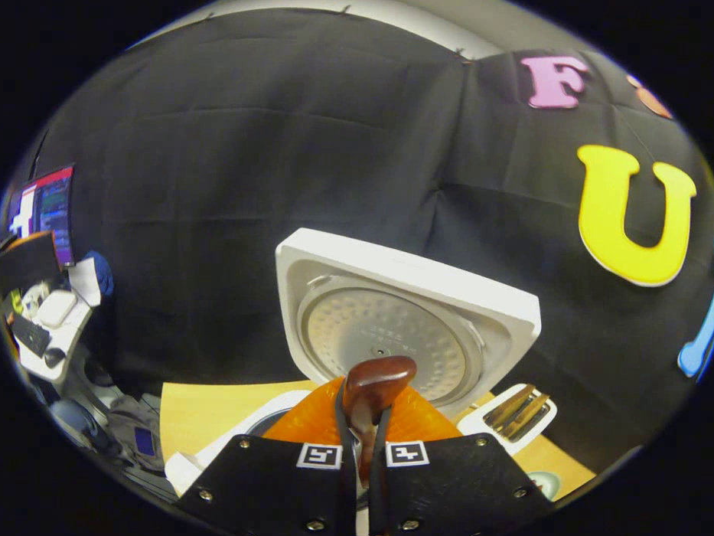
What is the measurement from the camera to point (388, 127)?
72.4cm

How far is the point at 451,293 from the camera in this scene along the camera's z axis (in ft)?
0.47

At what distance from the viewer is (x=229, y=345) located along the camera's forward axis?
834 mm

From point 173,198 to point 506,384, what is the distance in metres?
1.08

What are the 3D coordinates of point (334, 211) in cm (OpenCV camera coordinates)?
(-7.8, -21.6, 81.0)

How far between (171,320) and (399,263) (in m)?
0.91

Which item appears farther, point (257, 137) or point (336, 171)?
point (336, 171)

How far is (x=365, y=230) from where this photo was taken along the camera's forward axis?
0.81 m

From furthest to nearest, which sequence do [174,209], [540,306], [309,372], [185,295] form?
[185,295], [174,209], [540,306], [309,372]

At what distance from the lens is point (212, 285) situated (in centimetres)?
72.7

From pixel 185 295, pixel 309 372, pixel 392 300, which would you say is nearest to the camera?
pixel 392 300

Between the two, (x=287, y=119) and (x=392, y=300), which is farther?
(x=287, y=119)

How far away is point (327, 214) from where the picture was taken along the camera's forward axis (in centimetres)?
80.6

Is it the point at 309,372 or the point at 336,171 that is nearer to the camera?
the point at 309,372

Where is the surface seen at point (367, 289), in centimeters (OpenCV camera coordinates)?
(0.8, 1.8, 17.7)

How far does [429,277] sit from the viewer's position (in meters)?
0.16

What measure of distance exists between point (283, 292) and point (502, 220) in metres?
0.51

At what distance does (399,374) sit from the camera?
8.9 cm

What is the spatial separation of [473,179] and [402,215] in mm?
242

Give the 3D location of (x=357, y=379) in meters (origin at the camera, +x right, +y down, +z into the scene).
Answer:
(0.000, 0.050, 0.088)

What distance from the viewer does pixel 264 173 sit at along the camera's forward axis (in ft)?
2.18

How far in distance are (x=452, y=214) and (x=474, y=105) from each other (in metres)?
0.40

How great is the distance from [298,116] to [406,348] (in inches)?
30.76
